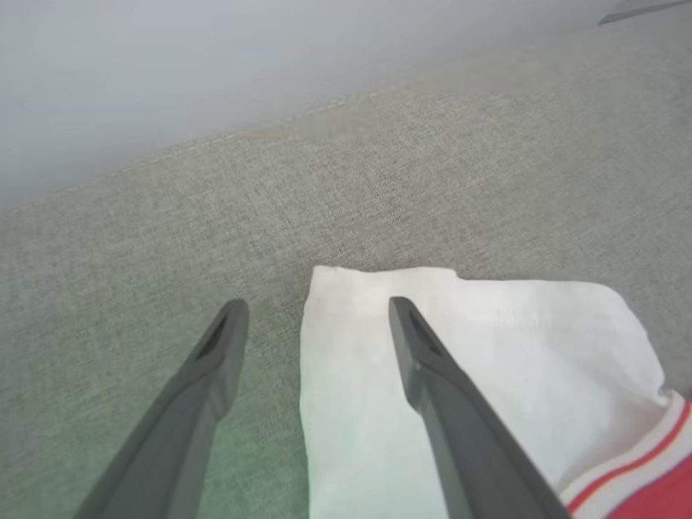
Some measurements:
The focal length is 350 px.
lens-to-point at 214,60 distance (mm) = 234
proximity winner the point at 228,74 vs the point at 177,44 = point at 177,44
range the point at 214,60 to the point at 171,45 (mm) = 31
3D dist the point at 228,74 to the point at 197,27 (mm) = 45
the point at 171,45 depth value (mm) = 210
